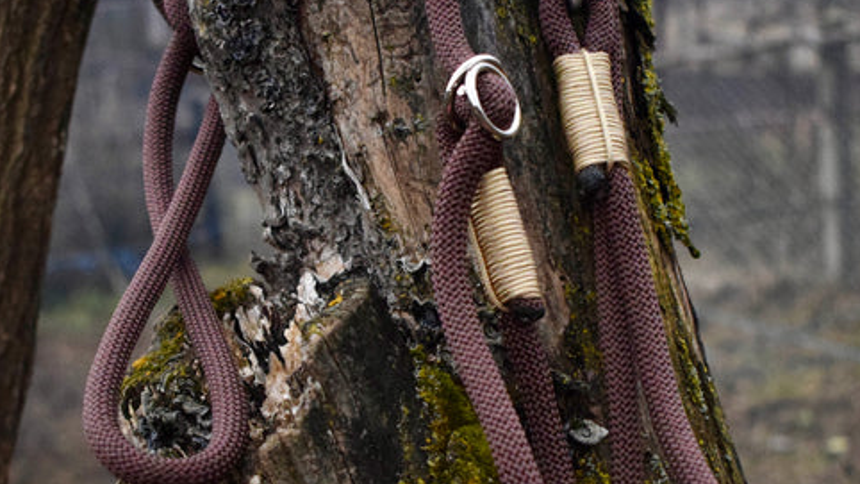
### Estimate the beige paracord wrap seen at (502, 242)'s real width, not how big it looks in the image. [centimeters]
2.5

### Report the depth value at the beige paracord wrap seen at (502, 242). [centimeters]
66.7

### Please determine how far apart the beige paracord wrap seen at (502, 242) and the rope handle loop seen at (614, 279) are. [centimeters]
6.8

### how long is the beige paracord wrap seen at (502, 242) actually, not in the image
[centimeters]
6.0

